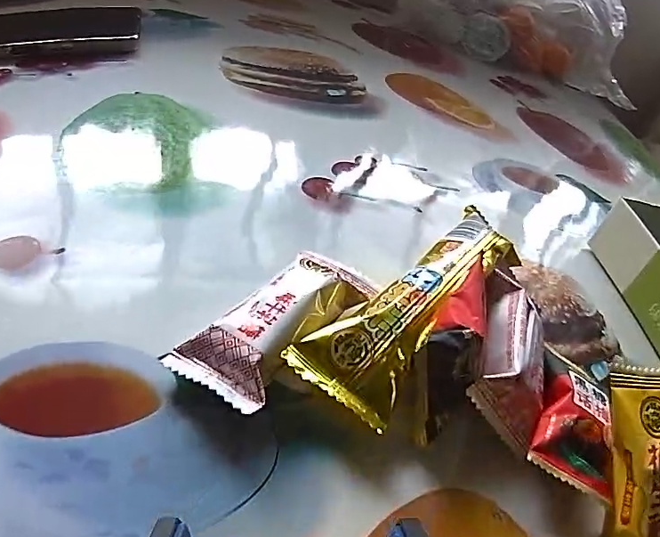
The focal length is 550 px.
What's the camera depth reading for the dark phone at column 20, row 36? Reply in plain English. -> I'd estimate 29.1 cm.
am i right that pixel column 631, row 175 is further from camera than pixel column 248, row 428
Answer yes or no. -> yes
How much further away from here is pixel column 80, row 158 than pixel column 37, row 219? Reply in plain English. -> 3.2 cm.
